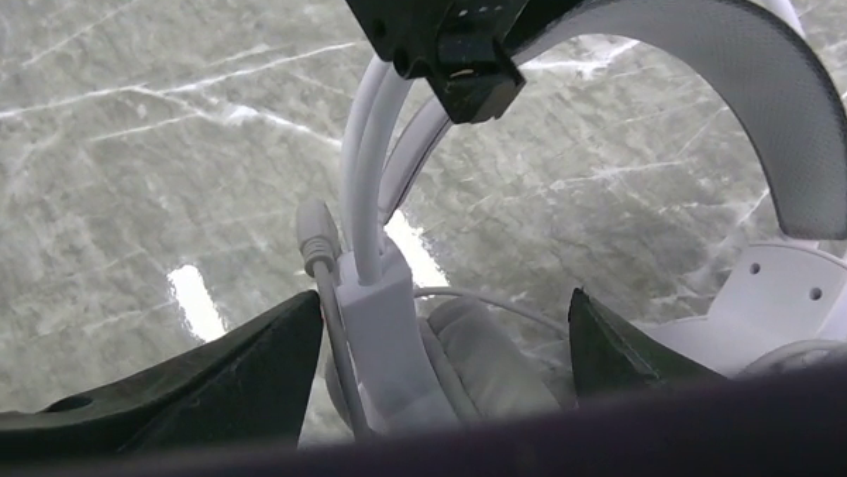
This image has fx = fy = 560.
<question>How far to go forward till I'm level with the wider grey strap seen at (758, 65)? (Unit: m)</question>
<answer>around 0.066 m</answer>
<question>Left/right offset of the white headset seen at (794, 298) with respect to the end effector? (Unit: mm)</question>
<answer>right 122 mm</answer>
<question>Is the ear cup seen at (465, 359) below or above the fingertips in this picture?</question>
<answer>below</answer>
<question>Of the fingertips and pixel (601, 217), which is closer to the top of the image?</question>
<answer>pixel (601, 217)</answer>
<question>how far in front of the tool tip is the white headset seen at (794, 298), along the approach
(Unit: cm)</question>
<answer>around 2.7 cm</answer>
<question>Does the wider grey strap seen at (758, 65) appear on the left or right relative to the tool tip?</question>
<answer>right</answer>
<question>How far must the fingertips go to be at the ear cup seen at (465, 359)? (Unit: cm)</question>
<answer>around 3.0 cm</answer>
